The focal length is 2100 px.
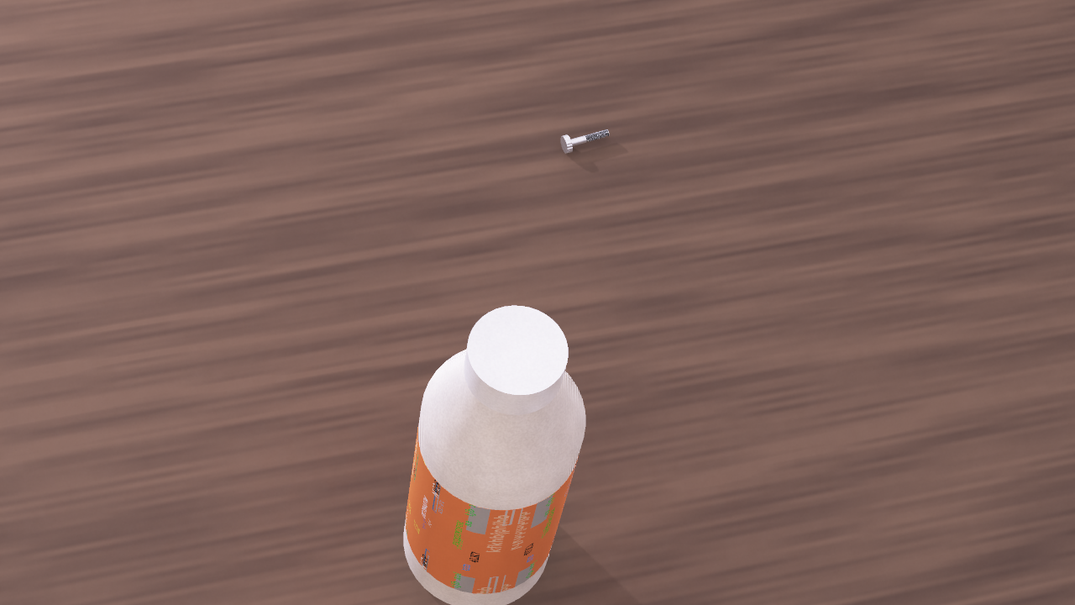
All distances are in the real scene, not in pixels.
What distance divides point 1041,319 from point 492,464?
0.277 meters

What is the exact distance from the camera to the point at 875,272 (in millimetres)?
815

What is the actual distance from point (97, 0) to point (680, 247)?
0.253 meters

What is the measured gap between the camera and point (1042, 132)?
85.8 centimetres

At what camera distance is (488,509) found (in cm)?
65.5

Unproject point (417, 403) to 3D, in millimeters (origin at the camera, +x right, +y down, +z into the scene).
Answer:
(-44, 37, 765)

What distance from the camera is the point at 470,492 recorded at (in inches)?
25.51

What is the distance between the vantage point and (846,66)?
86.4 centimetres

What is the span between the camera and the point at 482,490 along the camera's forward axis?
644 mm

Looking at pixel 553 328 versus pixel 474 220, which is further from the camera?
pixel 474 220

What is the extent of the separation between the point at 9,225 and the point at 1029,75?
0.417 m

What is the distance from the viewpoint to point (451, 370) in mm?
645

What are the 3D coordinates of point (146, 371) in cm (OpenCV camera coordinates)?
(-14.2, 2.5, 76.0)

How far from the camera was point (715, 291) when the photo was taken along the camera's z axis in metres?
0.803

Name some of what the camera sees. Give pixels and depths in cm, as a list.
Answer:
- bolt (581, 139): 82.5 cm

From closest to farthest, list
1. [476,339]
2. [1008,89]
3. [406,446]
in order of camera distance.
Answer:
[476,339], [406,446], [1008,89]

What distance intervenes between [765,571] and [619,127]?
0.194 meters

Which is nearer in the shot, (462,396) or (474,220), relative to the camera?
(462,396)
